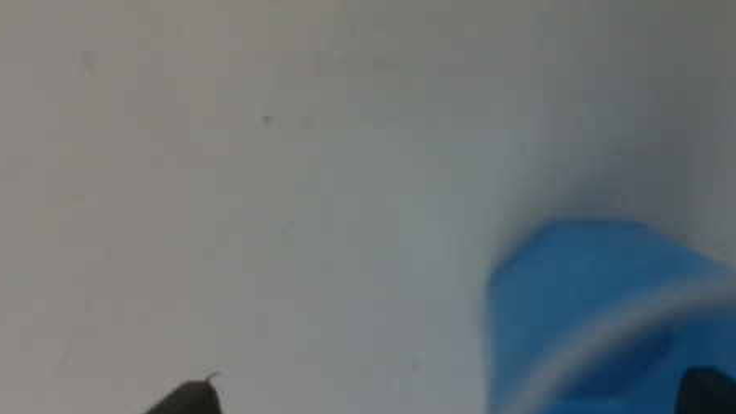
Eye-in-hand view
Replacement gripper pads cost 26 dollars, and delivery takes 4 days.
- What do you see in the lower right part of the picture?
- A blue object with a pale curved band
- What's the z-distance of the point at (620,354) from the camera?
- Maybe 17.3 cm.
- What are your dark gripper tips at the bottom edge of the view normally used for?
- They are used for grasping and holding objects.
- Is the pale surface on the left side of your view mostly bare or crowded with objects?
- It is mostly bare, with just a few small marks.
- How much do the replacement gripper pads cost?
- 26 dollars
- Distance of point (437,84) from the lens?
- Its depth is about 15.9 cm.
- Please tell me the depth of point (331,306) as seen from the camera.
- Looks like 17.2 cm.
- Next, the distance between the point at (620,354) and point (638,92).
- They're about 6.2 cm apart.
